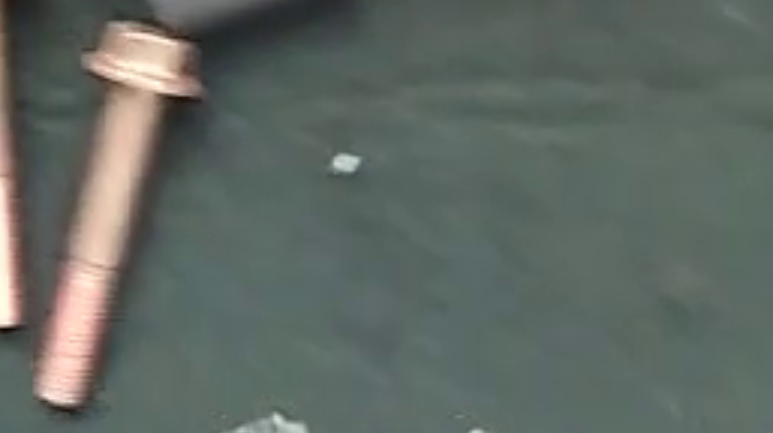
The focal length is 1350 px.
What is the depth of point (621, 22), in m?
0.256
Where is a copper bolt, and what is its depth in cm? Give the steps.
Location: (154, 64)
Edge pixels: (93, 391), (150, 29)
Size in the image = √((150 - 93)² + (391 - 29)²) = 366 px
Physical size ≈ 7.6 cm
Distance = focal length · physical size / size in the image = 1350 · 7.6 / 366 = 28.0 cm
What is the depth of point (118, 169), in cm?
26.3
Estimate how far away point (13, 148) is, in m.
0.272
